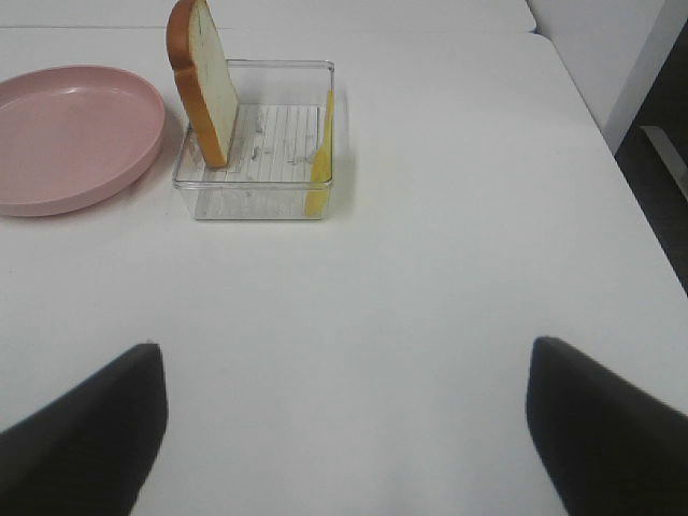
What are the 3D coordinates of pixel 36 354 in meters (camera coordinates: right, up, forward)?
(-0.215, -0.080, 0.379)

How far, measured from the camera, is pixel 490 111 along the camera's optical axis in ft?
1.898

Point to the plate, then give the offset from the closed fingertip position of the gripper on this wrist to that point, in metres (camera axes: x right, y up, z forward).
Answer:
(65, 133), offset (-0.273, 0.135, 0.411)

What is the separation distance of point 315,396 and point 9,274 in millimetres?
262

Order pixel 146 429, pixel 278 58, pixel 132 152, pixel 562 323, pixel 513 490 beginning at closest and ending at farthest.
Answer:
1. pixel 146 429
2. pixel 513 490
3. pixel 562 323
4. pixel 132 152
5. pixel 278 58

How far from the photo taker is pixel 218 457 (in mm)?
335

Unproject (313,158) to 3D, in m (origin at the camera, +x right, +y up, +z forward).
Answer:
(-0.030, 0.079, 0.524)

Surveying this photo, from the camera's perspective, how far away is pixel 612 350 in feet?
1.272

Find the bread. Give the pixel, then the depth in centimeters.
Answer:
(202, 81), 45.3 centimeters

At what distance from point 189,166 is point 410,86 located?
0.886 feet

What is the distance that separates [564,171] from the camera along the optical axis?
0.517 m

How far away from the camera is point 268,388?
0.365 meters

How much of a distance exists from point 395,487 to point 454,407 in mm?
65

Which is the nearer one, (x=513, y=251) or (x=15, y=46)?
(x=513, y=251)

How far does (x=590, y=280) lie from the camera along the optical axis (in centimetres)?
43.1

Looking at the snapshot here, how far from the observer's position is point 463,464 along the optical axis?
332 millimetres

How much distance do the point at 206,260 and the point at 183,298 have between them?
0.039 meters

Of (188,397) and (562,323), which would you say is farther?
(562,323)

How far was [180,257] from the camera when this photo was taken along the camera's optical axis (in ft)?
1.443
